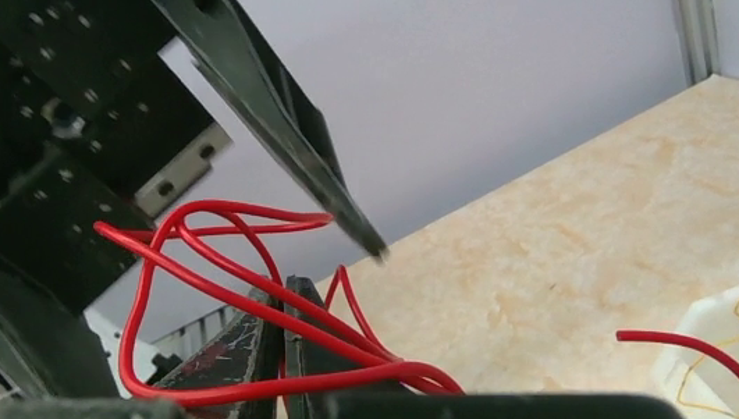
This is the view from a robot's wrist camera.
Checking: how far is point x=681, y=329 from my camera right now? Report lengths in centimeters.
It's roughly 43.9 cm from the lens.

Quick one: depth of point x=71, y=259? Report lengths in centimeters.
19.1 cm from the camera.

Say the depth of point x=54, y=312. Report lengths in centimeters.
Point x=54, y=312 sits about 17.9 cm away.

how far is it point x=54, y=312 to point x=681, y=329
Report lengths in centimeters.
They're about 40.9 cm apart.

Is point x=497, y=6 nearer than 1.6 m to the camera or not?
Yes.

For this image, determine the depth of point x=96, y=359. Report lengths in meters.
0.180 m or so.

